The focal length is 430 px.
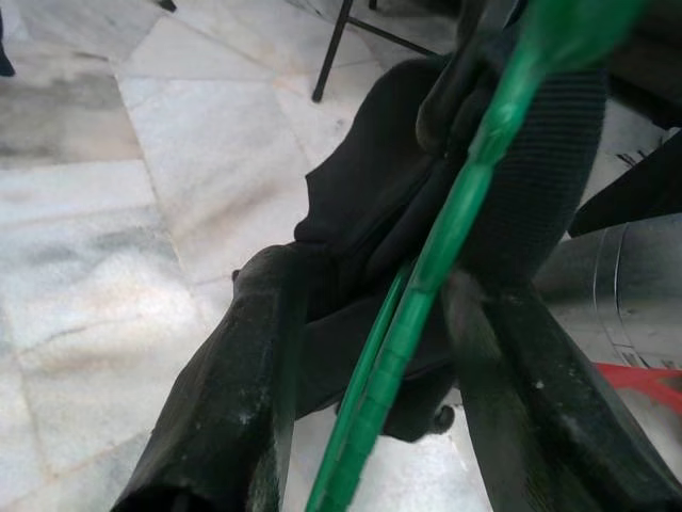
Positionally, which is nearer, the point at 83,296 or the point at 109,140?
the point at 83,296

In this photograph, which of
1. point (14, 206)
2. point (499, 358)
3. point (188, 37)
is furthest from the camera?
point (188, 37)

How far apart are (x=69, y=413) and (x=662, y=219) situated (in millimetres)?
762

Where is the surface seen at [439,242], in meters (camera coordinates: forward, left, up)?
(0.075, -0.017, 0.003)

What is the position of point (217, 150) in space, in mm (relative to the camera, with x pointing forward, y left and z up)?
(894, 264, 231)

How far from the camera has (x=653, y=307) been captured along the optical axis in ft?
0.791

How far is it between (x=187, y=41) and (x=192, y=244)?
55.2 cm

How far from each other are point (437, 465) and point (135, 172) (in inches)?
30.71

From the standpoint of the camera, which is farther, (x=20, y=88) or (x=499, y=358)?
(x=20, y=88)

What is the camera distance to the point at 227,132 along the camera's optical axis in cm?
91.9

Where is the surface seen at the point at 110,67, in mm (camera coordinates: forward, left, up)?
(937, 519, 430)

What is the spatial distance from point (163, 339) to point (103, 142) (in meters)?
0.441

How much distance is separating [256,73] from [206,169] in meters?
0.302

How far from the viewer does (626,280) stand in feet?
0.831

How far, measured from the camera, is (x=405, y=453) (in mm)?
715

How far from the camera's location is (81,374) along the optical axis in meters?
0.665

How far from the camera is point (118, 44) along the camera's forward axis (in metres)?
0.970

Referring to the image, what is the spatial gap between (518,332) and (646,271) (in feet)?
0.757

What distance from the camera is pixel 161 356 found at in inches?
27.49

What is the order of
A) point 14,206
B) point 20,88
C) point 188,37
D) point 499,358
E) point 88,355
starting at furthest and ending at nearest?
1. point 188,37
2. point 20,88
3. point 14,206
4. point 88,355
5. point 499,358

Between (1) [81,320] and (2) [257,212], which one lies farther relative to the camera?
(2) [257,212]

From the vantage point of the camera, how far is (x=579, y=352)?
6.3 cm

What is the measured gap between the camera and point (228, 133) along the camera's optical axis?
3.012 feet
